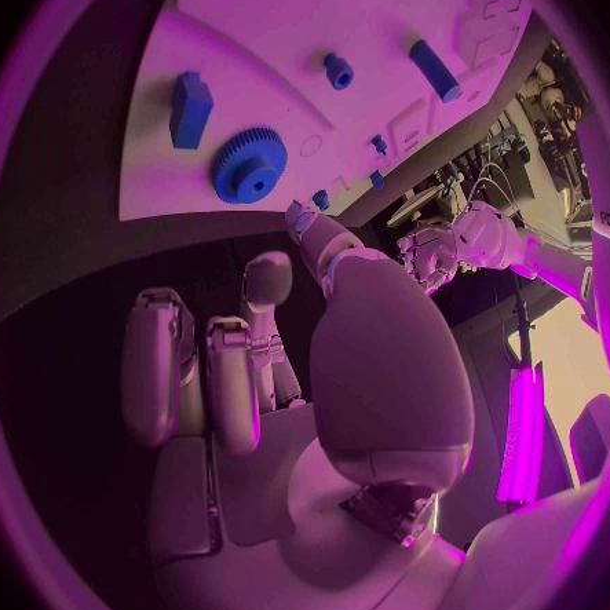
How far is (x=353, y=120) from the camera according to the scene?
131 millimetres

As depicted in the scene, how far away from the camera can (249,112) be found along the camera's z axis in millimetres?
88

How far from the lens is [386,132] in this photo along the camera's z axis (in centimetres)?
17.9

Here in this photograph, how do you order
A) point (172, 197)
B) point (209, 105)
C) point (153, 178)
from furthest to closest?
point (172, 197), point (153, 178), point (209, 105)

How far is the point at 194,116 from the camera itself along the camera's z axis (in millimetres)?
53

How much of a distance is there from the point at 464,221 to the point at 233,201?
39.0 cm

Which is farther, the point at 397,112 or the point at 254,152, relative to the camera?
the point at 397,112

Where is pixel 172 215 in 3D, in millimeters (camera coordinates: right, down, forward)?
(-112, -60, 125)

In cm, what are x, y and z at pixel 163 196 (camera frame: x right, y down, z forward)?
(-10.4, -6.3, 10.2)

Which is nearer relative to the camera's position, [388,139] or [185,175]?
[185,175]

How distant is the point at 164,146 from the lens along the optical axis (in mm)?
73

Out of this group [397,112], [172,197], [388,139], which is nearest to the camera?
[172,197]

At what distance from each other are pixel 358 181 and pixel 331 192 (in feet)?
0.20

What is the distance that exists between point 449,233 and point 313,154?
286 mm

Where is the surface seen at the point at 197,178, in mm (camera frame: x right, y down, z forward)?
(-79, -74, 110)

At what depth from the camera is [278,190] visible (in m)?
0.19

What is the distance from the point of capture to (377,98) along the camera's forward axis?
0.386ft

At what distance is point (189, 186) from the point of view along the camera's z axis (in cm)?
11.2

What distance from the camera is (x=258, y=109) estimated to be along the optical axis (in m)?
0.09

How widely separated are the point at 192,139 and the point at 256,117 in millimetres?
54

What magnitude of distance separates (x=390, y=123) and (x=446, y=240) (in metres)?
0.22

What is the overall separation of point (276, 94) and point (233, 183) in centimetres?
5.8

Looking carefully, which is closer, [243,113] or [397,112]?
[243,113]
